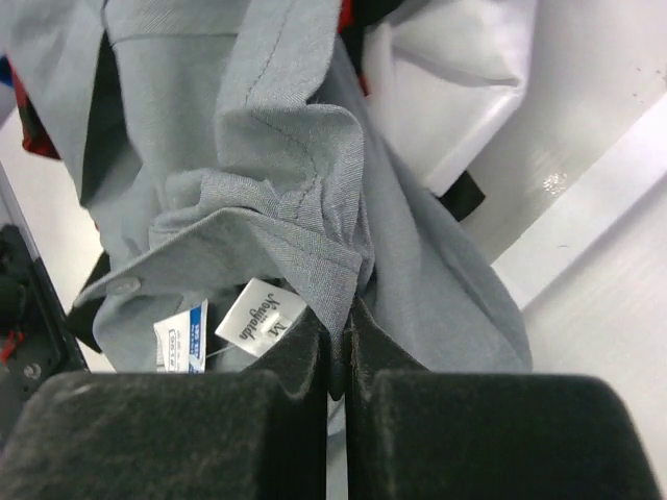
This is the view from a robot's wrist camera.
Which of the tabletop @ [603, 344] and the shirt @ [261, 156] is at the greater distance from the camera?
the tabletop
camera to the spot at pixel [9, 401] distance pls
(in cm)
around 40.5 cm
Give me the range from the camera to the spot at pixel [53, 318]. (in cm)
around 40.7 cm
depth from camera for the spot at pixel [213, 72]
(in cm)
around 19.4 cm
